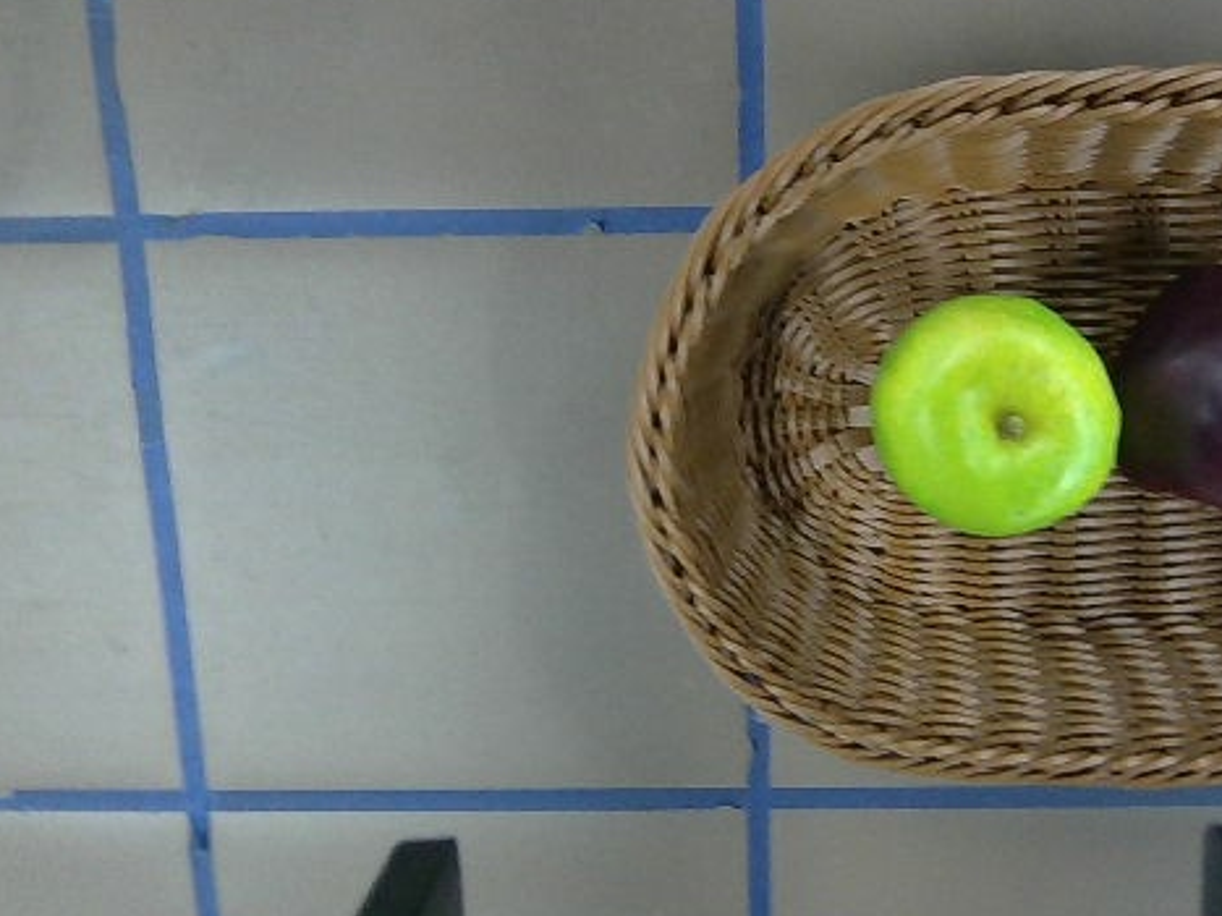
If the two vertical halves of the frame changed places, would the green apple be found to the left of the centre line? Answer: yes
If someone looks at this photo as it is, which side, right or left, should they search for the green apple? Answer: right
